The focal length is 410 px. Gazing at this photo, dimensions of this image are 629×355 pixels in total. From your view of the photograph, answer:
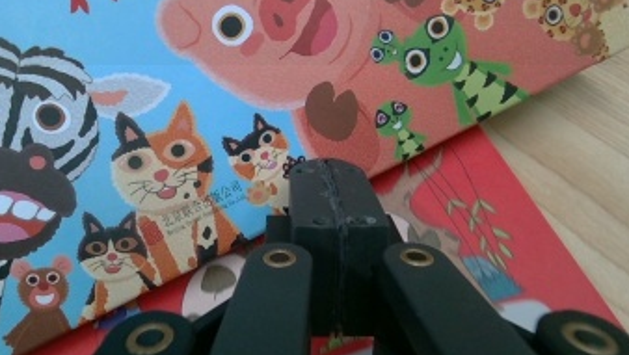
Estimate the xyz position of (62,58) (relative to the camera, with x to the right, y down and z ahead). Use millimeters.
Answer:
(-61, -29, 93)

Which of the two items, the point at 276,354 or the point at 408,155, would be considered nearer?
the point at 276,354

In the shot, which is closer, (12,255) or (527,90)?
(12,255)

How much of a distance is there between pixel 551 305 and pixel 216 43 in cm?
10.5

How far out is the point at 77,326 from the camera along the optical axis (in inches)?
3.99

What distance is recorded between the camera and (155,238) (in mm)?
103

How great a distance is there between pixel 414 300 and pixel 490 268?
2.16 inches

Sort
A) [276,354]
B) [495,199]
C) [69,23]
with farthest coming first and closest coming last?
[495,199], [69,23], [276,354]

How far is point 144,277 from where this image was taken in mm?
103

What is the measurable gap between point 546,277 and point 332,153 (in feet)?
0.201

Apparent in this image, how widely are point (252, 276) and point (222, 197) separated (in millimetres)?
46

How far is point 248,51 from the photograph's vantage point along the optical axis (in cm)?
10.4

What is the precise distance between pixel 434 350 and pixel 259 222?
62 millimetres

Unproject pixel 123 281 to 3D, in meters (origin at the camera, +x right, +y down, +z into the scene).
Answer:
(-0.049, 0.027, 0.101)

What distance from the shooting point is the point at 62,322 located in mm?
99

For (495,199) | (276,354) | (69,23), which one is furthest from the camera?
(495,199)

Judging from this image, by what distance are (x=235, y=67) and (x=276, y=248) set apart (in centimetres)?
5.4

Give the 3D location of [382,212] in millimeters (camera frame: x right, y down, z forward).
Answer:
(13, 7, 77)

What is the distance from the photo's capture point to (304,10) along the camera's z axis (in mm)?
106

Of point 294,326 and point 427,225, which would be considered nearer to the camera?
point 294,326

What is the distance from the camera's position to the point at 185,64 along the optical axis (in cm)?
10.0

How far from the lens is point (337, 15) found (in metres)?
0.108

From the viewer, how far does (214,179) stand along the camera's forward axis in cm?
10.6
